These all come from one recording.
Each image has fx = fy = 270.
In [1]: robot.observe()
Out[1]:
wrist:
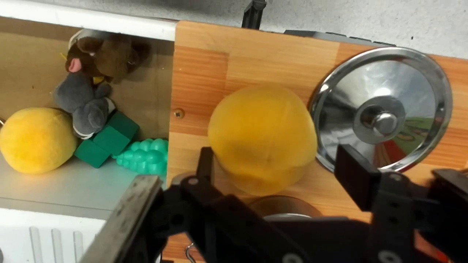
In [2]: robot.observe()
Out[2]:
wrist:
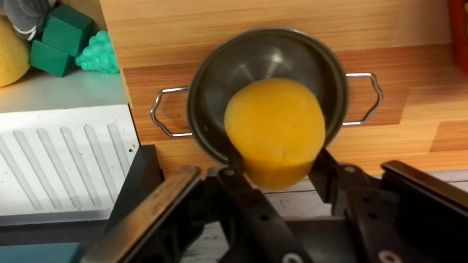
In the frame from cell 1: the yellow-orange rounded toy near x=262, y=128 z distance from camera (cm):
14.2
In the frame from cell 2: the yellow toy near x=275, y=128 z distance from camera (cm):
14.2
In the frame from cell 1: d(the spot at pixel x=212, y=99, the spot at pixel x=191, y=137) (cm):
3.3
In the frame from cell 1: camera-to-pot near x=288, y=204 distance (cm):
20.1
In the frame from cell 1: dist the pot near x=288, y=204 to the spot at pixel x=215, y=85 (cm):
10.3
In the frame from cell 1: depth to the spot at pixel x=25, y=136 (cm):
24.9
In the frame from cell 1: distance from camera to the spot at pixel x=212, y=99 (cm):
18.9
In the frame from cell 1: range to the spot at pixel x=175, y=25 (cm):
17.3
